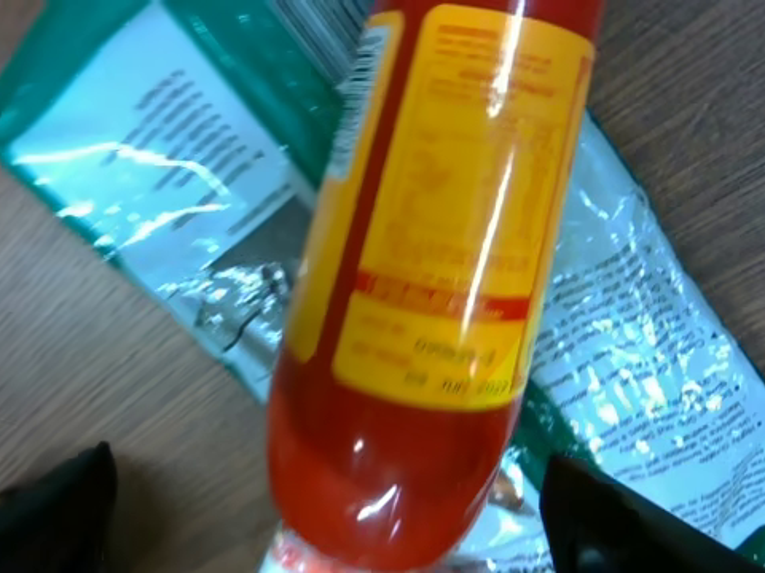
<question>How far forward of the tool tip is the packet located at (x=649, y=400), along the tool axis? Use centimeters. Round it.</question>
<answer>Around 5 cm to go.</answer>
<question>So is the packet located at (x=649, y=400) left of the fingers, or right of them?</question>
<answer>right</answer>
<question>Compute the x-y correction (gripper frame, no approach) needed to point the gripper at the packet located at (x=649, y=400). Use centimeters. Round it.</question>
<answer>You'd move 9 cm to the right and 2 cm down.</answer>
